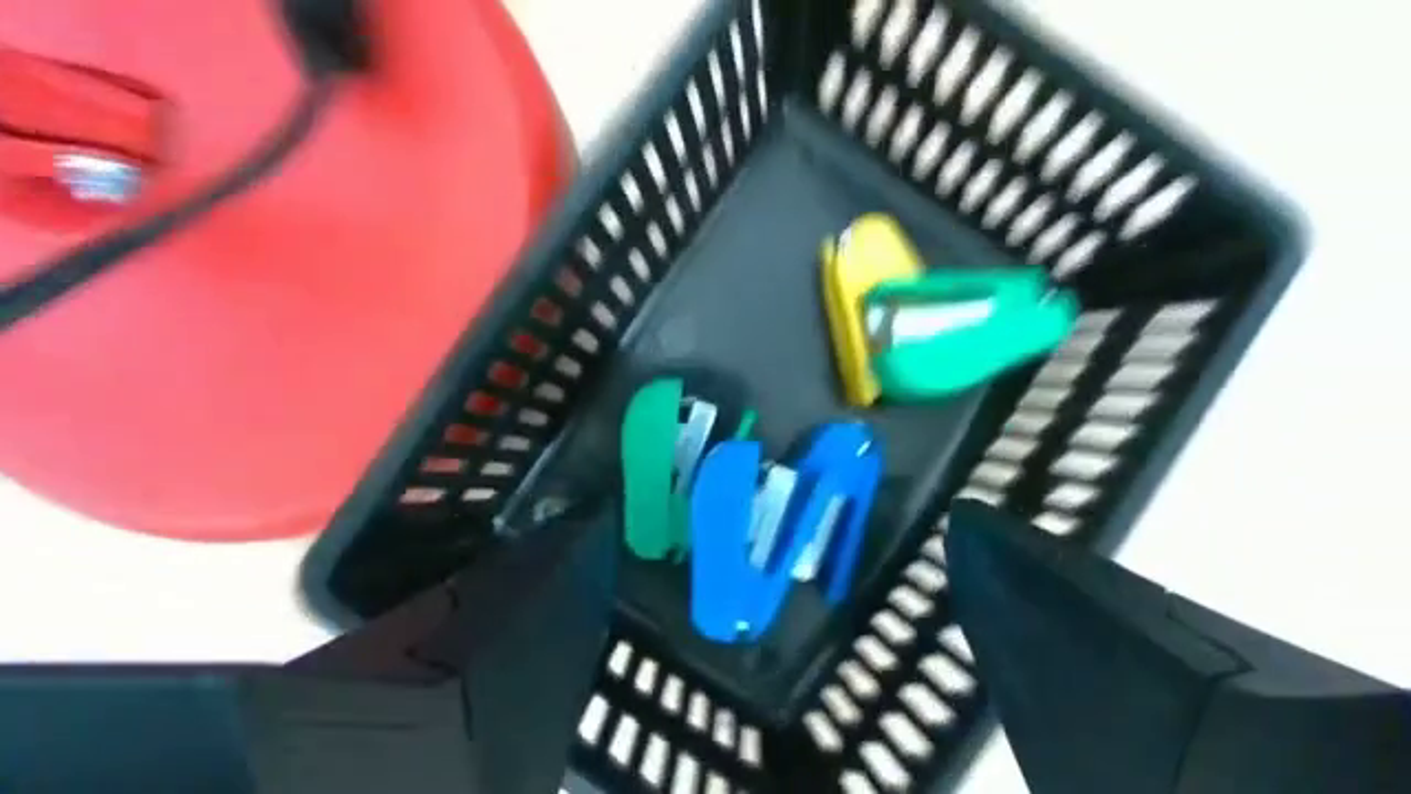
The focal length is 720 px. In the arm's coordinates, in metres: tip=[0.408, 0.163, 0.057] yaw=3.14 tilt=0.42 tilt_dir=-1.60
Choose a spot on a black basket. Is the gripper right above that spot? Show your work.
Black basket: pixel (830, 111)
Going straight down, the gripper lands at: (760, 511)
Offset right in the picture ≈ 0.018 m
Offset up in the picture ≈ 0.091 m
Picture right, in the arm's axes = (cos(yaw), sin(yaw)) = (cos(3.14), sin(3.14)) = (-1.000, 0.002)
Picture up, in the arm's axes = (-sin(yaw), cos(yaw)) = (-0.002, -1.000)
Move = offset right × picture right + offset up × picture up = 0.018 × (-1.000, 0.002) + 0.091 × (-0.002, -1.000) = (-0.018, -0.091) m
Goal = tip + move = (0.408, 0.163) + (-0.018, -0.091) = (0.390, 0.072) m
Distance to move = √((-0.018)² + (-0.091)²) = 0.093 m
Lined up (within 0.02 m)? 0.093 ≥ 0.02, so no
